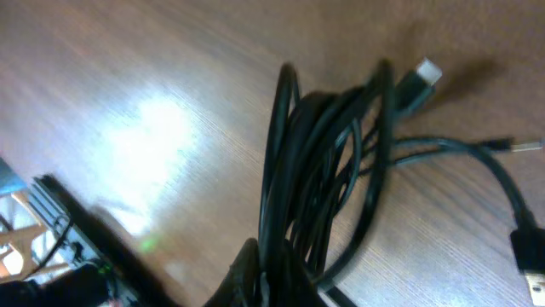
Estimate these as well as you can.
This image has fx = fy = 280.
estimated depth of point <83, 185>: 16.4 inches
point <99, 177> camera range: 15.6 inches
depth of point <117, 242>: 15.9 inches
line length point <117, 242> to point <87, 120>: 7.1 inches
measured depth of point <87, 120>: 15.2 inches
